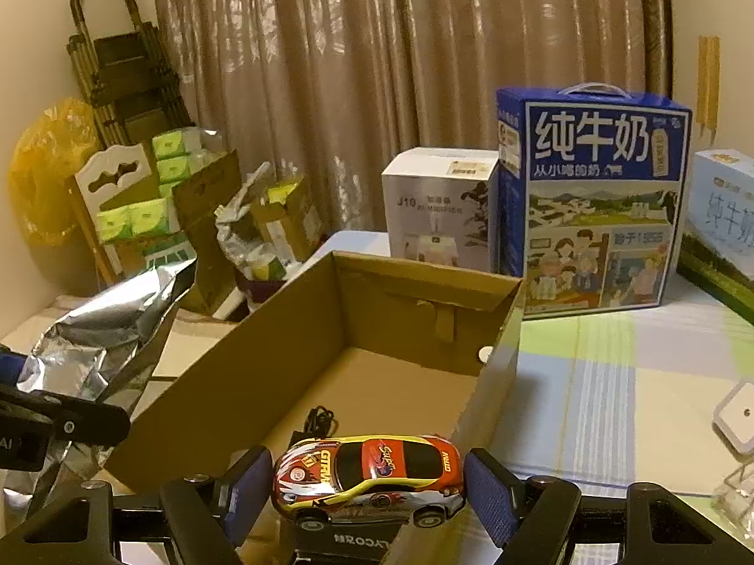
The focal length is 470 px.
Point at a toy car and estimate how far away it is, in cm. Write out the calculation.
Location: (343, 478)
Edges: (274, 485), (463, 480)
Apparent size = sqrt((463 - 274)^2 + (485 - 480)^2) = 189 px
Actual size: about 5.4 cm
Distance from the camera = focal length * actual size / apparent size = 470 * 5.4 / 189 = 13.4 cm
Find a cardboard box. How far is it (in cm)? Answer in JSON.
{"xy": [440, 198], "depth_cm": 53.1}
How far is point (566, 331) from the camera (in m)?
0.547
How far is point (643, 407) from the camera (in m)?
0.431
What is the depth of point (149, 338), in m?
0.192
